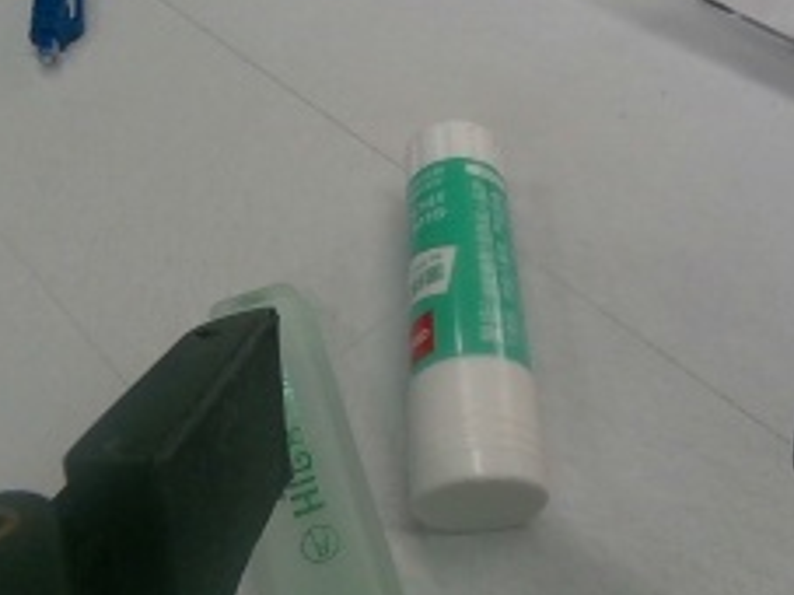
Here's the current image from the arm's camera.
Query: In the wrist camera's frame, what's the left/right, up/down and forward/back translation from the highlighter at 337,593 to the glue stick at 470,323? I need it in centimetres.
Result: 2.3 centimeters to the right, 4.7 centimeters up and 2.0 centimeters forward.
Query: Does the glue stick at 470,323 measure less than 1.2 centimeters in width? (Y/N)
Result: N.
